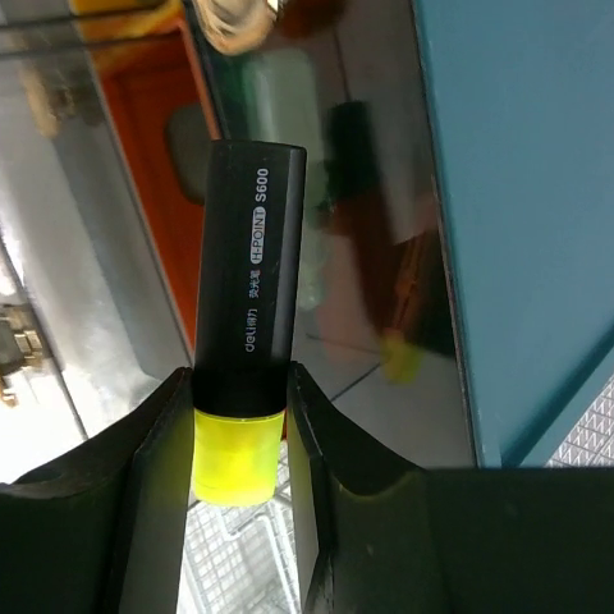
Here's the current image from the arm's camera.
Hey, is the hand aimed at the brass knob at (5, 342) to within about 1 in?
no
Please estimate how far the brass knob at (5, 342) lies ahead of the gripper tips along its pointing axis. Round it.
1 cm
